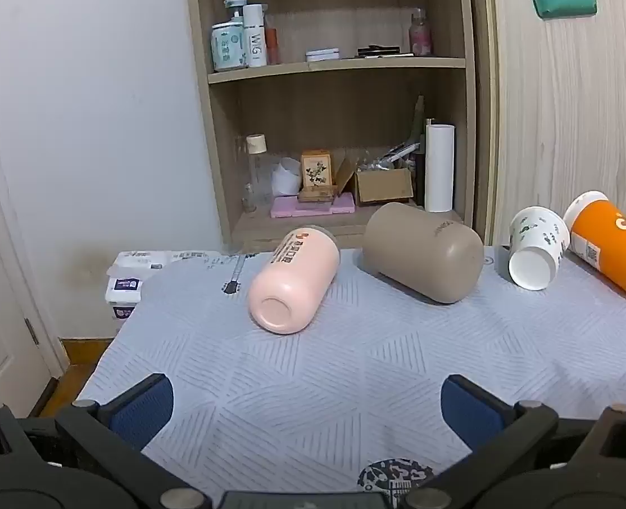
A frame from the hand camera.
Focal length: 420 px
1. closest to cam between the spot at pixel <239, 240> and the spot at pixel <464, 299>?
The spot at pixel <464, 299>, by the look of it.
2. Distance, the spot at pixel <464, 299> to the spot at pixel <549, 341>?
approx 9.7 centimetres
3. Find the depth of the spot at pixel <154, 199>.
It's 113.6 centimetres away.
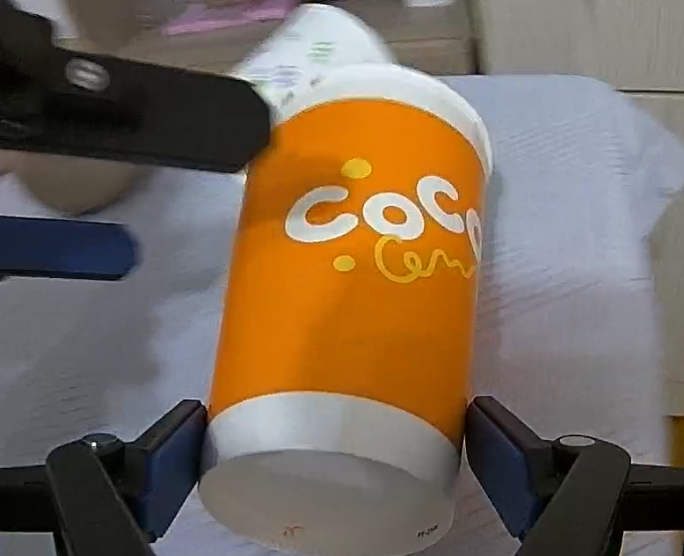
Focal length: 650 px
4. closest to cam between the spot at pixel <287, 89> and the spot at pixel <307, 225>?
The spot at pixel <307, 225>, by the look of it.
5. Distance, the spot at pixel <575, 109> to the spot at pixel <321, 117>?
approx 20.6 centimetres
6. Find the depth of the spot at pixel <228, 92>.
It's 11.7 centimetres away.
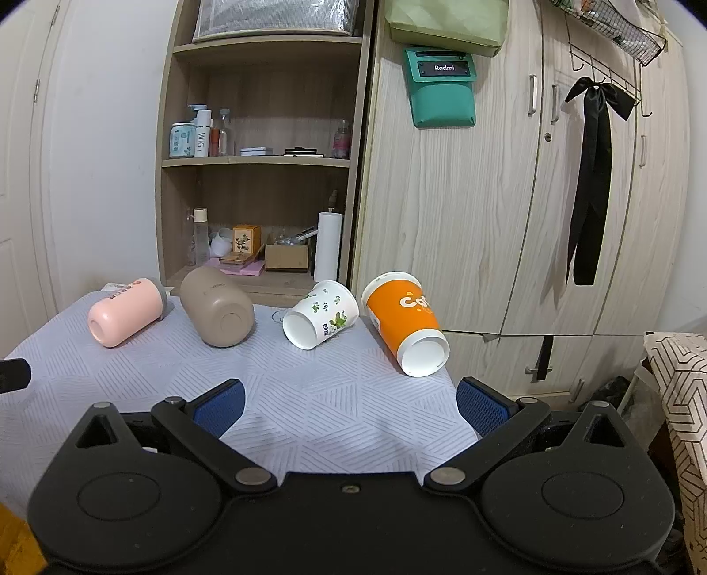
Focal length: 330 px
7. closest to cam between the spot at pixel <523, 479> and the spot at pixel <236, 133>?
The spot at pixel <523, 479>, by the look of it.
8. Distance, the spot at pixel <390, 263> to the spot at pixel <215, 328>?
approx 43.5 centimetres
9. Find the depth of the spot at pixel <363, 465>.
It's 24.4 centimetres away.
